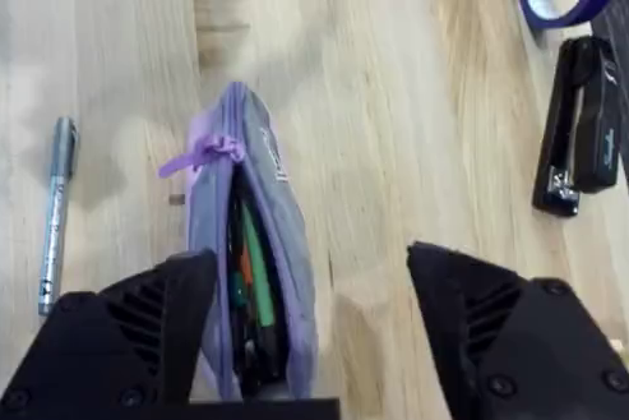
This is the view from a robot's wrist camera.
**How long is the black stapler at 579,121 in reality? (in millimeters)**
171 mm.

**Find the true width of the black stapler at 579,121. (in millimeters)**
68 mm.

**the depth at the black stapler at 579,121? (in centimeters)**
41.5 cm.

